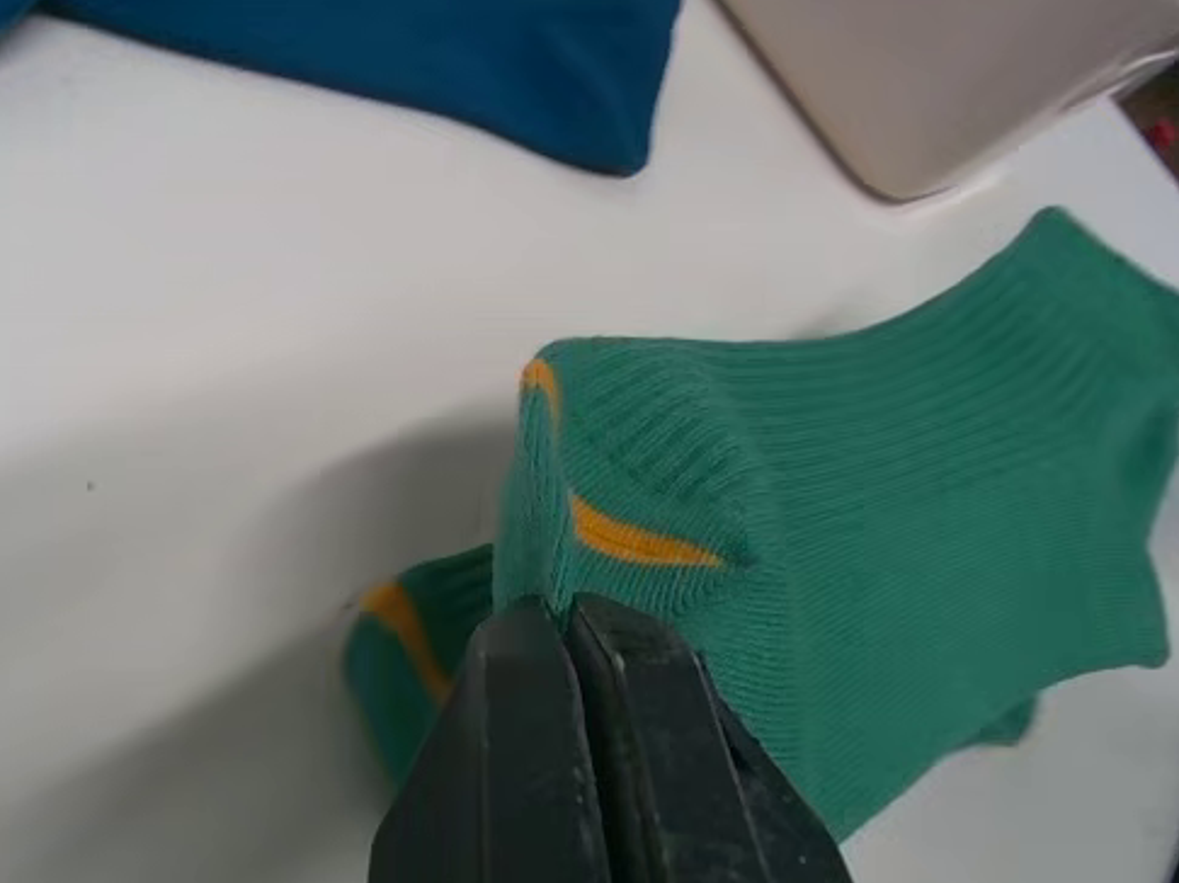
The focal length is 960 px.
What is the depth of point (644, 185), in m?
0.27
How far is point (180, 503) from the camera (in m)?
0.15
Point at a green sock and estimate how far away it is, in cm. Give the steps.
Location: (893, 520)
Edges: (742, 346), (870, 817)
Apparent span = sqrt((870 - 742)**2 + (817 - 346)**2) = 488 px
Actual span ~ 7.7 cm
Distance from the camera = focal length * actual span / apparent span = 960 * 7.7 / 488 = 15.1 cm
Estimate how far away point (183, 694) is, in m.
0.14
